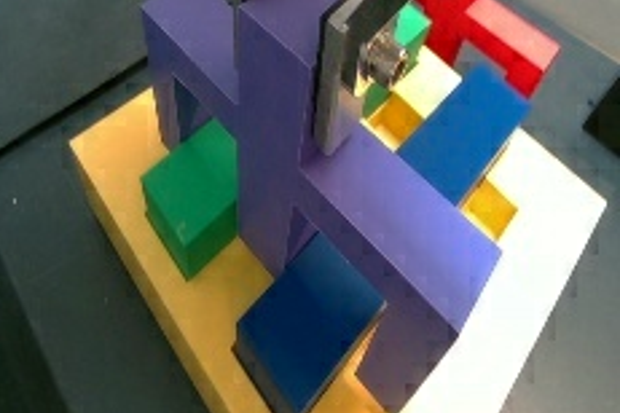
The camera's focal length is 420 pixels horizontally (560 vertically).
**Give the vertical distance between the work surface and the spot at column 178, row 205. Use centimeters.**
8.1 centimetres

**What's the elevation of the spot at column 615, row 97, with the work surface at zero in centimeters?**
3.2 centimetres

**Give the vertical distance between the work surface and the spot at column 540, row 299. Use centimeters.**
5.3 centimetres

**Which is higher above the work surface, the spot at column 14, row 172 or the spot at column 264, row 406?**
the spot at column 264, row 406

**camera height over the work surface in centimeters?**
24.6 centimetres

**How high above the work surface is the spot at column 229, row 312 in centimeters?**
5.4 centimetres

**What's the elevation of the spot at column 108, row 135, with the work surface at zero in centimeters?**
5.4 centimetres

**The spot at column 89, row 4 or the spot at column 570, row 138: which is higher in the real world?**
the spot at column 89, row 4

